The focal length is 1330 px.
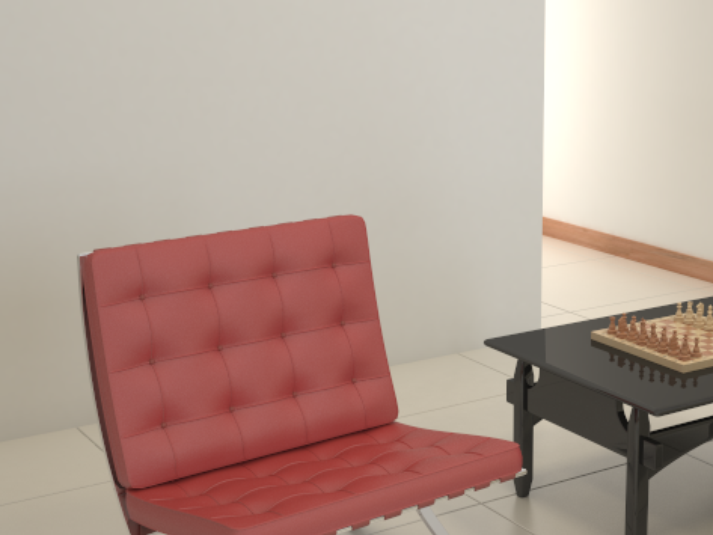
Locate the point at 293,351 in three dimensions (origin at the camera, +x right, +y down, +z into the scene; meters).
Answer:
(-0.14, 0.19, 3.08)

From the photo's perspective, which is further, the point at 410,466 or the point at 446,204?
the point at 446,204

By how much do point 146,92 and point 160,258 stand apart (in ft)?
4.32

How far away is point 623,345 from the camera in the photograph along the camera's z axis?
11.2 ft

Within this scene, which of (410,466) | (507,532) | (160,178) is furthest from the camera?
(160,178)

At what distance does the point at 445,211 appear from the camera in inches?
186

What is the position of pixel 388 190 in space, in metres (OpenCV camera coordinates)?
(0.11, -0.26, 4.60)

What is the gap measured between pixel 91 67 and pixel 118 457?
5.07ft

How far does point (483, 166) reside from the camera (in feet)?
15.7

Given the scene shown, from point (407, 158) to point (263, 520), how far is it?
229 cm

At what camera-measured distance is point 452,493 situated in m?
2.74

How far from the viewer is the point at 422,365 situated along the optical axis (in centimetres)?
475

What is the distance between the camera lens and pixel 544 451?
3.90 meters

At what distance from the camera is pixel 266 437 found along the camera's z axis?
9.86ft

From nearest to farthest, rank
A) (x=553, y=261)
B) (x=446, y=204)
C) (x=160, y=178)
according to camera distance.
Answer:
(x=160, y=178) < (x=446, y=204) < (x=553, y=261)

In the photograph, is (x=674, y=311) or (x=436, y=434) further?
(x=674, y=311)

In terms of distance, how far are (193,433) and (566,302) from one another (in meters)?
2.92

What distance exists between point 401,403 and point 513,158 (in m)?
1.05

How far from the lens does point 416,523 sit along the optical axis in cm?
344

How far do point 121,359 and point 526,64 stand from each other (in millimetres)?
2397

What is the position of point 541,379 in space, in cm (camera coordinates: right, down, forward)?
(48, 29, 343)

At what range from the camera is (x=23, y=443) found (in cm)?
410

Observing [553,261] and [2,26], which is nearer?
[2,26]
